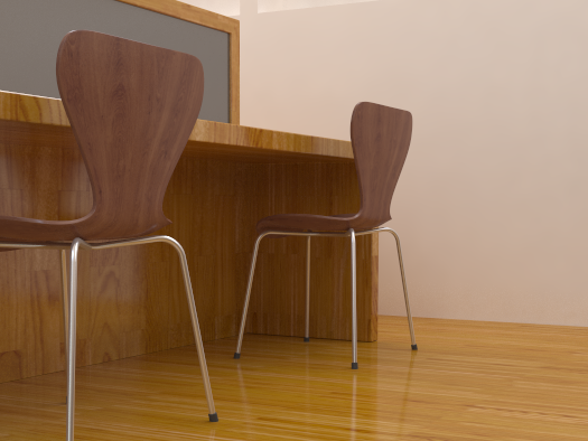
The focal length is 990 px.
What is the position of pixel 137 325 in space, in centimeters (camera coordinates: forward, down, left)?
(276, 29, 44)

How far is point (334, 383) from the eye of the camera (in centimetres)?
232

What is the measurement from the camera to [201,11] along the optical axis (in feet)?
10.2

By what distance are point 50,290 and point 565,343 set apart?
1.57 metres

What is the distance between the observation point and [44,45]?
8.23 ft

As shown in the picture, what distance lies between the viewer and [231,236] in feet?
10.4

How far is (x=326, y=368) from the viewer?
8.31ft

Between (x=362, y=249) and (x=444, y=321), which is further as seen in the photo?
(x=444, y=321)

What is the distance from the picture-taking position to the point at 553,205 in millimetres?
3539

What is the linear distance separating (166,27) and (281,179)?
0.60 meters

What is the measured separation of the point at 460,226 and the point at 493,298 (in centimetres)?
29

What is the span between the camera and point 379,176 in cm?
269

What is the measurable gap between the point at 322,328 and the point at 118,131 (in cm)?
160

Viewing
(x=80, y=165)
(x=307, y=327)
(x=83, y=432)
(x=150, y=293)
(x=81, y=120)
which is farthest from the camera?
(x=307, y=327)

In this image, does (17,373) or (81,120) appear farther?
(17,373)

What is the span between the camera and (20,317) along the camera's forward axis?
237 centimetres

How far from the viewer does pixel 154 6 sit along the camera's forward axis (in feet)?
9.48

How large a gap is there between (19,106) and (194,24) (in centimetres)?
140

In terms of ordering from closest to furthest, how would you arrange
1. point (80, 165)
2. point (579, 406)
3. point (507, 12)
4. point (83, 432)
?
point (83, 432) → point (579, 406) → point (80, 165) → point (507, 12)

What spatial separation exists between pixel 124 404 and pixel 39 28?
1000 mm

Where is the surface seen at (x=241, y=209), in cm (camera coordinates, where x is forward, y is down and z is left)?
(323, -3, 17)

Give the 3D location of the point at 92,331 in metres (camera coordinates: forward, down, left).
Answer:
(2.59, 0.29, 0.53)

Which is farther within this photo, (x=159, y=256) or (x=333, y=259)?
(x=333, y=259)
